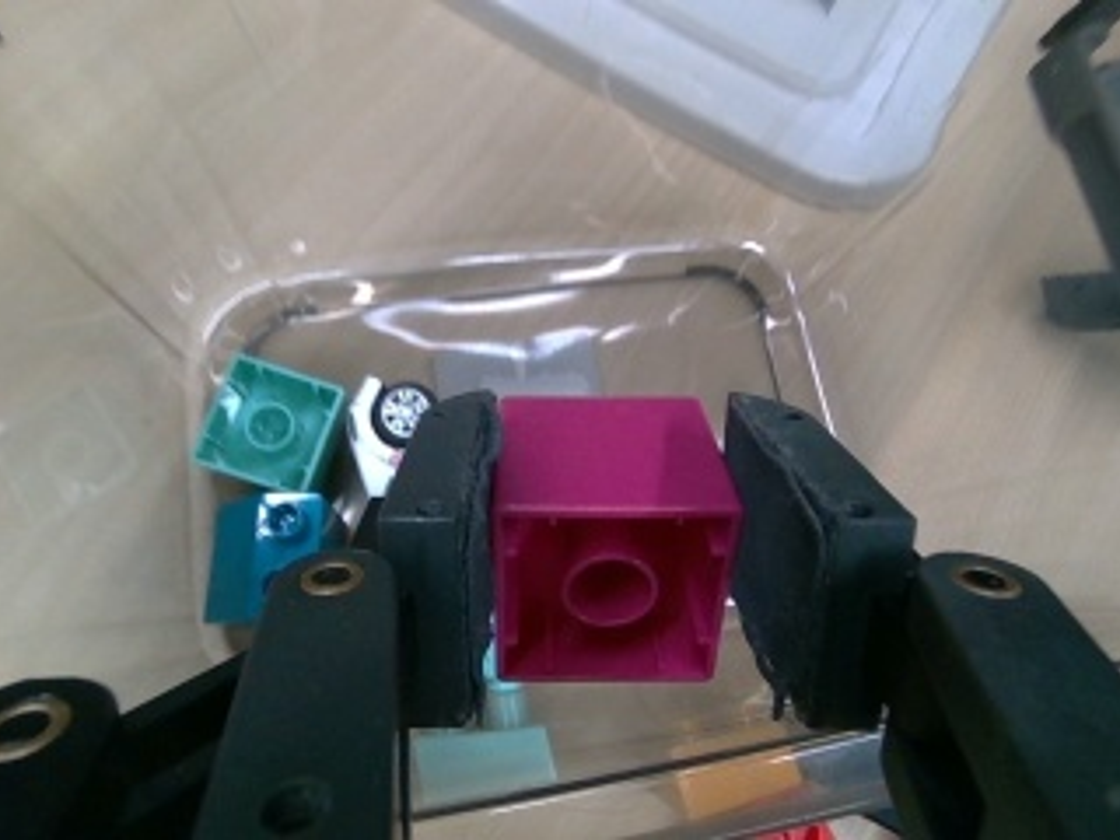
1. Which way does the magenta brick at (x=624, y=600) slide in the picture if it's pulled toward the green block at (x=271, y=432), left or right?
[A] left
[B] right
[A] left
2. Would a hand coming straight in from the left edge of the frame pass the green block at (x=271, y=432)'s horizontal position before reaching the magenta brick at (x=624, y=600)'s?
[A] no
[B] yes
[B] yes
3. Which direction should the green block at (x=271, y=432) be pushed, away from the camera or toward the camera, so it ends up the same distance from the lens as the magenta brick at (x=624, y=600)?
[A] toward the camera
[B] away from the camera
[A] toward the camera
